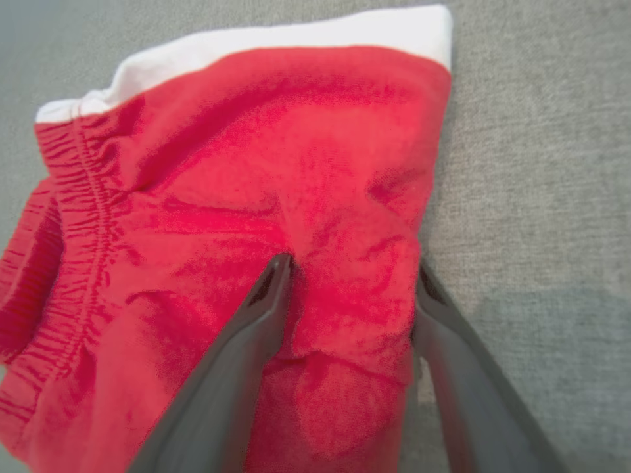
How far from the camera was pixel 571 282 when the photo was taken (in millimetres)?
79

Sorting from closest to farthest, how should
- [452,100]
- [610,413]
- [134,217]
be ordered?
[610,413], [452,100], [134,217]

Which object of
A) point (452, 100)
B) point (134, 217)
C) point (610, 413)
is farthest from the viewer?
point (134, 217)

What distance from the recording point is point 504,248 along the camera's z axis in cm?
8.7

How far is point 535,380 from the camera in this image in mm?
79

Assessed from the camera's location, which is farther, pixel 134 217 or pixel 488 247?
pixel 134 217

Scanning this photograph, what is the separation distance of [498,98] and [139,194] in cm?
13.4

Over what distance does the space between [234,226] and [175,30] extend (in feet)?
0.44

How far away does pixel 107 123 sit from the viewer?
125 millimetres

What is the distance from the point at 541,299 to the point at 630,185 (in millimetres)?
38

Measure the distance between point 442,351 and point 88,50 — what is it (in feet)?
0.93

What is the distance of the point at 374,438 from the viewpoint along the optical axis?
0.09 meters

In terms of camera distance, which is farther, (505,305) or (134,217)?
(134,217)

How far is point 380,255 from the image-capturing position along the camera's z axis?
9.1cm

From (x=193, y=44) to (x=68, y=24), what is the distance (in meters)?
0.23

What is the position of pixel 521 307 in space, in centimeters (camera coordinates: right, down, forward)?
(5.5, 1.9, 8.3)

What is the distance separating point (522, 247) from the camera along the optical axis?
85 mm

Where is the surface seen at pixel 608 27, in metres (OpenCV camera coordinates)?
(0.087, -0.062, 0.086)

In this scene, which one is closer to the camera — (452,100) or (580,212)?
(580,212)

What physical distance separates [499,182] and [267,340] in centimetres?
7.8

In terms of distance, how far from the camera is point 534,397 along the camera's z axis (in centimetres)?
7.8

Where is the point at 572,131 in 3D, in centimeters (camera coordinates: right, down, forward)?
(7.2, -3.0, 8.5)

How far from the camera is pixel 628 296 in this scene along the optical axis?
0.240 feet
